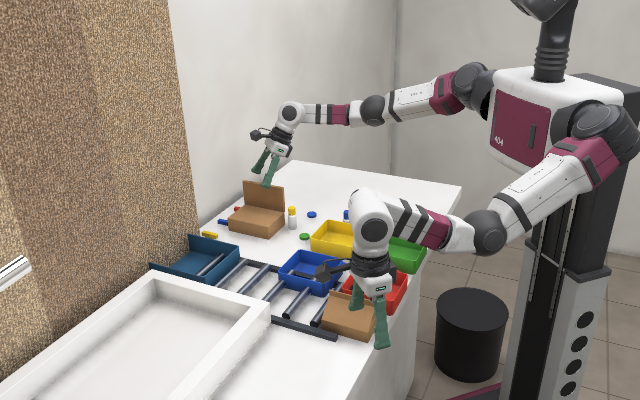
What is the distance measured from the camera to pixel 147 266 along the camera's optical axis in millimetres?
1333

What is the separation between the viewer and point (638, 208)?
2.868 meters

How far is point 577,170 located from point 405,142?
7.769 ft

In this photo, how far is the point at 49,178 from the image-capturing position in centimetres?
103.1

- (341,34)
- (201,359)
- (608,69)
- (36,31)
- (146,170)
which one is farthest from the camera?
(608,69)

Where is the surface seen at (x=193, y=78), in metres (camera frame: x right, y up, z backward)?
(-0.355, 0.341, -1.494)

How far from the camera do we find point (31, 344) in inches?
41.69

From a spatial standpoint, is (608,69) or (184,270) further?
(608,69)

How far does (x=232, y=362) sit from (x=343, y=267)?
330 millimetres

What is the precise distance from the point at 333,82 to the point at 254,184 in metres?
0.946

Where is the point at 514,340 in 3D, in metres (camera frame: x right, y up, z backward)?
(0.586, -0.423, -1.604)

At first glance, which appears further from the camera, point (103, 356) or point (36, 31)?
point (103, 356)

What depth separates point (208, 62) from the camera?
5.062 feet

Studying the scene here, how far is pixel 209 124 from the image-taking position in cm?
159.8

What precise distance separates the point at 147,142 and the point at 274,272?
1.485 ft

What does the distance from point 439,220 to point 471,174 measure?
236.4 cm

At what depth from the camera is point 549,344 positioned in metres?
1.453

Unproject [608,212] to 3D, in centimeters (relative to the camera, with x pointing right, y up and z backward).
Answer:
(68.3, -3.0, -126.0)

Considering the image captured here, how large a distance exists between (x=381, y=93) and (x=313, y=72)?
90.9 cm

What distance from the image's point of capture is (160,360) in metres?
1.083

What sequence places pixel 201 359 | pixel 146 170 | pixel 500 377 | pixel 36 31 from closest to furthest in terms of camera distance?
pixel 36 31, pixel 201 359, pixel 146 170, pixel 500 377

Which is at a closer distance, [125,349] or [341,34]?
[125,349]

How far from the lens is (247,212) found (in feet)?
5.238
